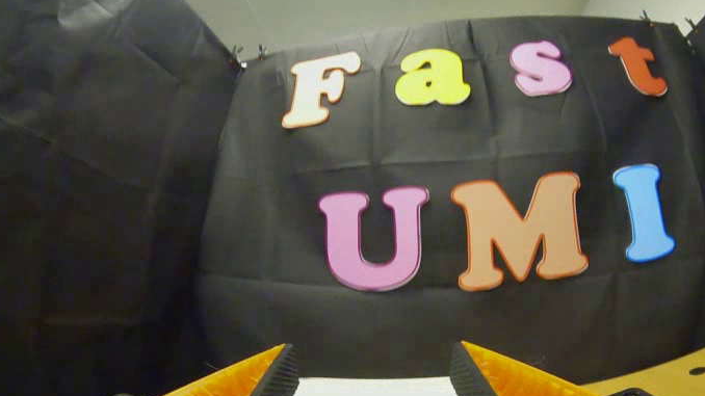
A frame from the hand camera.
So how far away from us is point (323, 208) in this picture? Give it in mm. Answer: 929 mm
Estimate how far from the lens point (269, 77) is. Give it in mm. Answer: 1137 mm
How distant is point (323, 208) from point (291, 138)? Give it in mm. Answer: 290 mm
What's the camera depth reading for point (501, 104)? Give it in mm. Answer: 841 mm
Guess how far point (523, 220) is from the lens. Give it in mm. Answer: 734 mm
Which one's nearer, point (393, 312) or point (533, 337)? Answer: point (533, 337)
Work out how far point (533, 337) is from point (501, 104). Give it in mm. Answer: 723 mm
